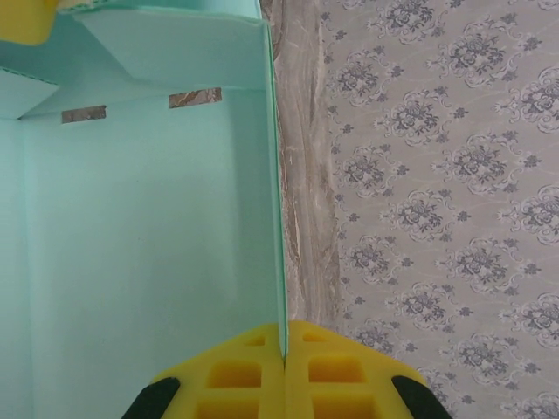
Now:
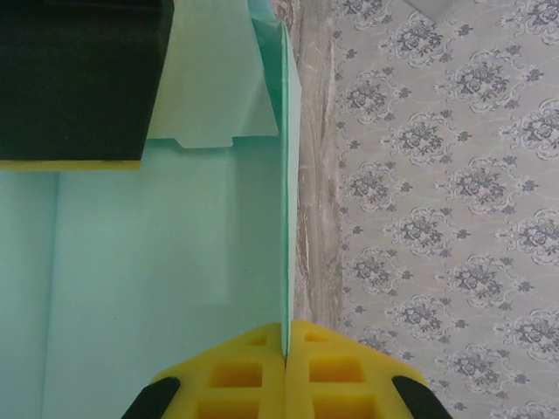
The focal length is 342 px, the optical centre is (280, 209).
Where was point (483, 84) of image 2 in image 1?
[478, 56]
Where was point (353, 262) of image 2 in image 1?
[350, 251]
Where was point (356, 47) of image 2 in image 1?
[346, 27]
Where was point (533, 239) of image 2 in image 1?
[538, 218]
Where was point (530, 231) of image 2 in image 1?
[535, 210]
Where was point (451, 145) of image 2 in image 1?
[447, 123]
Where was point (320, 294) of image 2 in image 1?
[315, 282]
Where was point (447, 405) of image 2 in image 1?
[454, 399]
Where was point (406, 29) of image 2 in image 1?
[396, 5]
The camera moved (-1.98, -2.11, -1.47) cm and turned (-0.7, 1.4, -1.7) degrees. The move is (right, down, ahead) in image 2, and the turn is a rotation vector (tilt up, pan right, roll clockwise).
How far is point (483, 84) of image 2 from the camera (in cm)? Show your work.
Match in image 1: (478, 56)
Lens distortion: small
Without the rotation = (478, 56) rotated by (0.7, -1.4, 1.7) degrees = (472, 59)
Shift in y = 59 - 84 = -25 px
Pixels from centre = 59 - 209 = -150 px
Depth = (focal length × move down - pixels from centre × move ahead) / shift = (342 × (-2.11) - (-150) × (-1.47)) / (-25) = (-721.62 - 220.5) / (-25) = -942.12 / (-25) = 37.7 cm
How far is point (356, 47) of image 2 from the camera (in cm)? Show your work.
Match in image 1: (346, 27)
Lens distortion: small
Without the rotation = (346, 27) rotated by (0.7, -1.4, 1.7) degrees = (343, 24)
Shift in y = 24 - 47 = -23 px
Pixels from centre = 24 - 209 = -185 px
Depth = (focal length × move down - pixels from centre × move ahead) / shift = (342 × (-2.11) - (-185) × (-1.47)) / (-23) = (-721.62 - 271.95) / (-23) = -993.57 / (-23) = 43.2 cm
